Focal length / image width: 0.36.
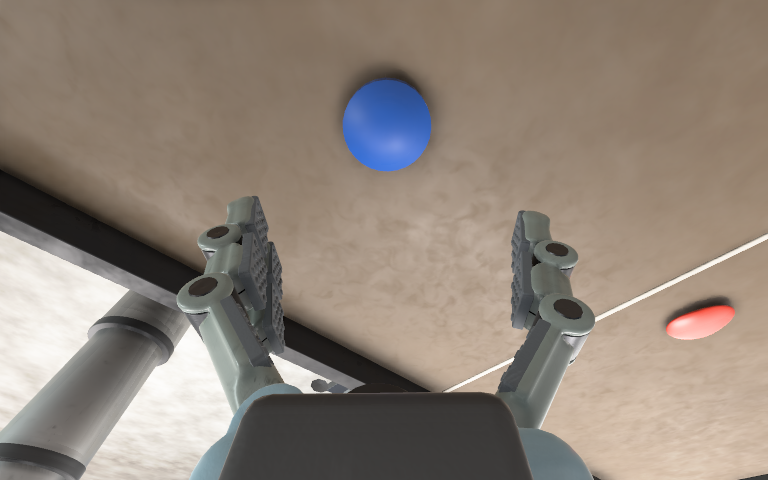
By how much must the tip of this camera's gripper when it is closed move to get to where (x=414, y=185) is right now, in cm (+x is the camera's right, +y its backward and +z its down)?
(3.3, -20.7, -6.0)

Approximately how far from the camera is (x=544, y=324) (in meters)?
0.09

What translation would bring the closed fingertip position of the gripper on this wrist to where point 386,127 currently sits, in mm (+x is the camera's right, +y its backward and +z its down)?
(-1, -132, -101)

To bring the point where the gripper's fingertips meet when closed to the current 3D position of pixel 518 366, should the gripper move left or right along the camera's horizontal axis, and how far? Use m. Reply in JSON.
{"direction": "right", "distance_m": 0.031}

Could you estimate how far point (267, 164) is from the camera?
341mm

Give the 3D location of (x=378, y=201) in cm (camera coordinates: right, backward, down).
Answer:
(-0.7, -36.6, -4.8)

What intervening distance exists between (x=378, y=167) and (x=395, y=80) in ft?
0.28

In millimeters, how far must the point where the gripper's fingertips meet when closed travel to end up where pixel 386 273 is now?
295

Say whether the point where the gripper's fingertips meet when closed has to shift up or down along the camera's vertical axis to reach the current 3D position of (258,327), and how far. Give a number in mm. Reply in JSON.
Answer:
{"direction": "down", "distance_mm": 37}

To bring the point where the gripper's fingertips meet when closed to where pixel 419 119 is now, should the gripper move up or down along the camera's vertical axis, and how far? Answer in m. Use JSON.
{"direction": "up", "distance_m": 0.111}

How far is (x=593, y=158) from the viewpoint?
329mm

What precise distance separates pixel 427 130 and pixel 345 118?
8.3 centimetres

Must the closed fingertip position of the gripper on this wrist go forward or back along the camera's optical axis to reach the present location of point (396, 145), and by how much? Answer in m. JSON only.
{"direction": "forward", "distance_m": 0.144}

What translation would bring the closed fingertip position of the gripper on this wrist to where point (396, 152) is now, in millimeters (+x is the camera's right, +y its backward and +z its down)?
(9, -150, -83)

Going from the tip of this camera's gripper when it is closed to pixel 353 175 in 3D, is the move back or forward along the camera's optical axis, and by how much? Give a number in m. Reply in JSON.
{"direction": "forward", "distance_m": 0.201}

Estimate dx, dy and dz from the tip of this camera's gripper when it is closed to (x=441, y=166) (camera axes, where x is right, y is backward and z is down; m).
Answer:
(0.062, -0.192, -0.079)

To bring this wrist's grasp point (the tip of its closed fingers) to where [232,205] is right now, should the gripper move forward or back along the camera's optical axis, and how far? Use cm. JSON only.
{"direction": "back", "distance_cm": 1.9}

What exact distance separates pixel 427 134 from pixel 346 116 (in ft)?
0.27

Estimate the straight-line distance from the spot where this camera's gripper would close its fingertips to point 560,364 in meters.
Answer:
0.09

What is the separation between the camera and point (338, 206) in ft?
1.22
